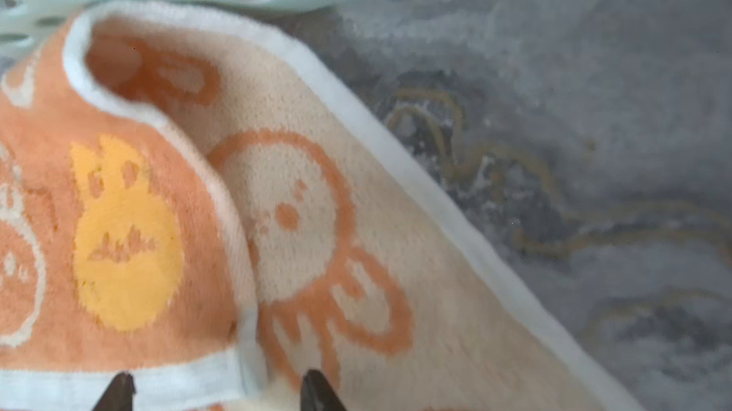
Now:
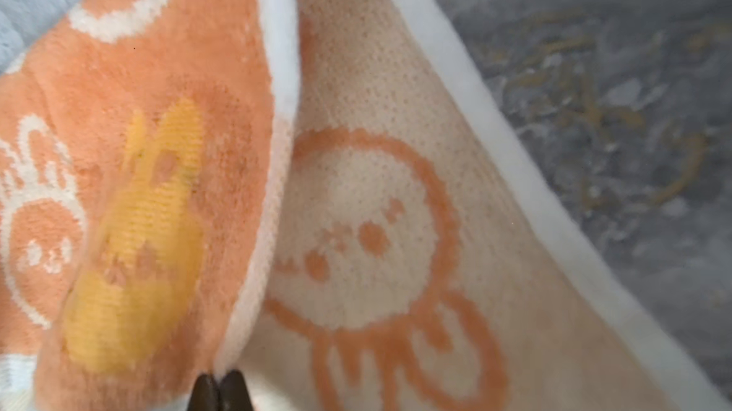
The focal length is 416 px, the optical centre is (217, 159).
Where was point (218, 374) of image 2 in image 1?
moved
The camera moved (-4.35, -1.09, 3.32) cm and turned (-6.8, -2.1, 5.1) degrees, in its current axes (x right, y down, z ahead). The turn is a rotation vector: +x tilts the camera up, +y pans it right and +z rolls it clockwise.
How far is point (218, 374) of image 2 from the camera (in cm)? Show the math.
In image 1: it moved, so can't triangulate
Depth by eye: about 9.3 cm
